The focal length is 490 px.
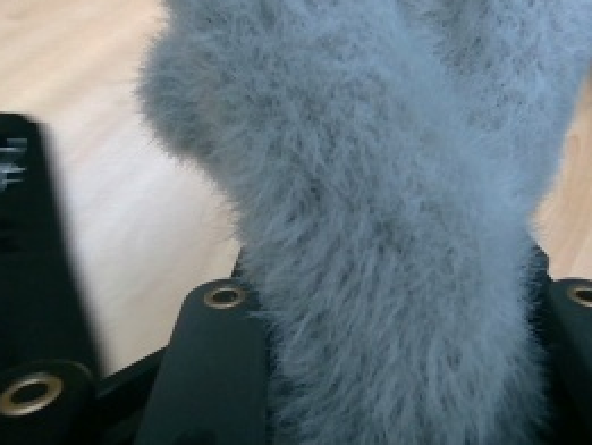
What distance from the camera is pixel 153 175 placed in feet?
0.862

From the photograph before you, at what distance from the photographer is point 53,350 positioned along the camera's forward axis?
0.213m

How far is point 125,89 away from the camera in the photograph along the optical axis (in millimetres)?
279

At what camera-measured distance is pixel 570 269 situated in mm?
289

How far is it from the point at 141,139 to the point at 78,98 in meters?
0.040

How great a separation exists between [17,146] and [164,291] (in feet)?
0.315

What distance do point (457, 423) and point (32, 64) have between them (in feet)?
0.940

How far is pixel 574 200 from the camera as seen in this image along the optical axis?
310 millimetres

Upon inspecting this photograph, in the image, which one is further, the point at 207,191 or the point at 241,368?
the point at 207,191

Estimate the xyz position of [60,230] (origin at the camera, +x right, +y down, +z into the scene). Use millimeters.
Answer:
(-109, 4, 240)

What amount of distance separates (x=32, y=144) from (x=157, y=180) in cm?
5.8

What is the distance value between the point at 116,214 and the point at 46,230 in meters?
0.031

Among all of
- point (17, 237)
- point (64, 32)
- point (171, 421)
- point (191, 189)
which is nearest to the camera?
point (171, 421)

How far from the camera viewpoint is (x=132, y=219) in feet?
0.827

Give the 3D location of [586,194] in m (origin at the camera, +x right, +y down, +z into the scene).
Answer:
(0.196, -0.019, 0.314)

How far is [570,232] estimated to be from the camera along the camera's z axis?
11.78 inches

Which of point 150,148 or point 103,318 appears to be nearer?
point 103,318

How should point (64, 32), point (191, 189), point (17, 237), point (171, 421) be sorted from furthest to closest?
point (64, 32)
point (191, 189)
point (17, 237)
point (171, 421)

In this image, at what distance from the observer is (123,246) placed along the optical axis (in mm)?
246

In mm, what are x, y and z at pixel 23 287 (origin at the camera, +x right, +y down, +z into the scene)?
(-115, 28, 220)

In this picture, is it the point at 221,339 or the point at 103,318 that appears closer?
the point at 221,339

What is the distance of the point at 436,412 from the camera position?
66mm

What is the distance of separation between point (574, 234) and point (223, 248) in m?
0.220
